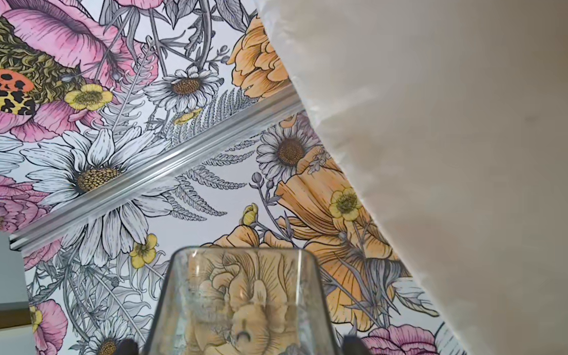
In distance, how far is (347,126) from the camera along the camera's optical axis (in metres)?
0.201

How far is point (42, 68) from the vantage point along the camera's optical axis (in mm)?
380

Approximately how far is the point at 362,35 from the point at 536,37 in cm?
7.7

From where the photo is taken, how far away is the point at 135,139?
59.2cm

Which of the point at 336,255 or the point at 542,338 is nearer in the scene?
the point at 542,338

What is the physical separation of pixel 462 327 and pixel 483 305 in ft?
0.034

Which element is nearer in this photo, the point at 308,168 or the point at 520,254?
the point at 520,254

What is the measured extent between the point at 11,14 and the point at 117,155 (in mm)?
325

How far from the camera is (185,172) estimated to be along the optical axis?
2.218ft

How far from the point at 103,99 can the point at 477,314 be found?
50.4 cm

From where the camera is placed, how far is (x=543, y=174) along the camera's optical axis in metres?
0.147

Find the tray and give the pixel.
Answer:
(243,303)

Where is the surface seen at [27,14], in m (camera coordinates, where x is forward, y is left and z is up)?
(0.317, 0.272, 0.161)

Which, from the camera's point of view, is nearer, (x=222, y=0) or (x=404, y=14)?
(x=404, y=14)

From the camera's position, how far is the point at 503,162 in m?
0.158

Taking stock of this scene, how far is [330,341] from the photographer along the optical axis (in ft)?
0.324

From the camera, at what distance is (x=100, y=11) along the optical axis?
1.153ft

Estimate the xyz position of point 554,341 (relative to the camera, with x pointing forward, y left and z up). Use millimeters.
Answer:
(115, -78, -44)
